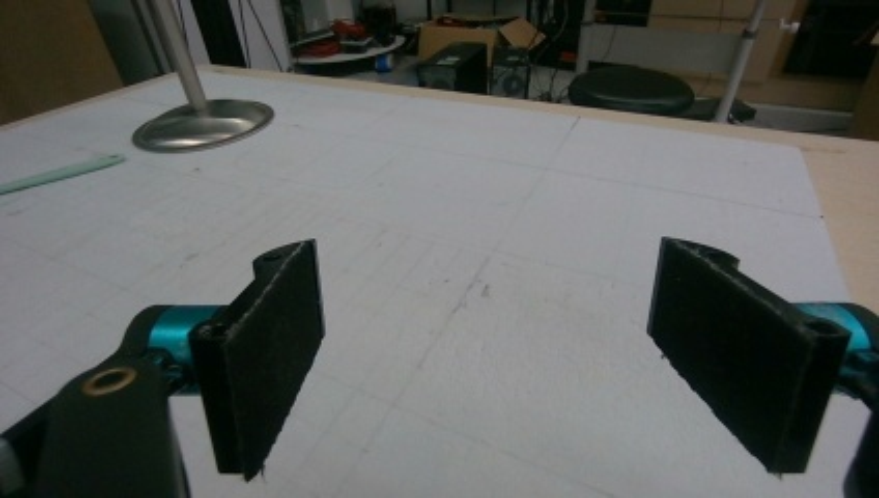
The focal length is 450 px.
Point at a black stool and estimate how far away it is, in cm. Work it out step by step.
Pixel: (631, 88)
Endpoints: (573, 82), (693, 97)
Apparent size = sqrt((693 - 573)^2 + (97 - 82)^2) = 121 px
True size: about 29.6 cm
Depth = focal length * true size / apparent size = 450 * 29.6 / 121 = 110.1 cm
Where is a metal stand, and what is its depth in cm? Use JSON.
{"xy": [206, 123], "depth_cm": 47.9}
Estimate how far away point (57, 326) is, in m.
0.254
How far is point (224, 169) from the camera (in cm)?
41.0
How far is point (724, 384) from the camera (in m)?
0.080
